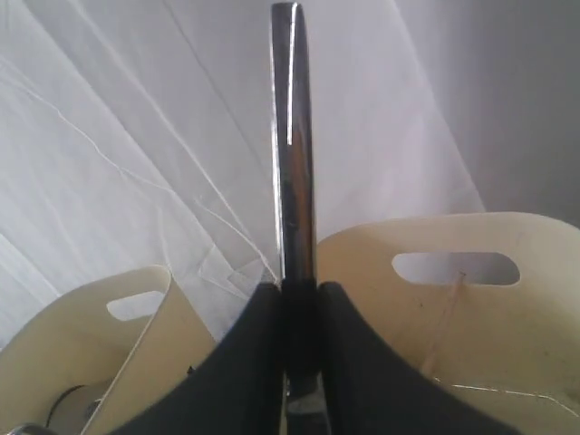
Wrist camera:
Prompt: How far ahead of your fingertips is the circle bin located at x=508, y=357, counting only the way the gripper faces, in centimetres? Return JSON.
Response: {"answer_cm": 13.2}

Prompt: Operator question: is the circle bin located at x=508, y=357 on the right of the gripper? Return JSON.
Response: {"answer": true}

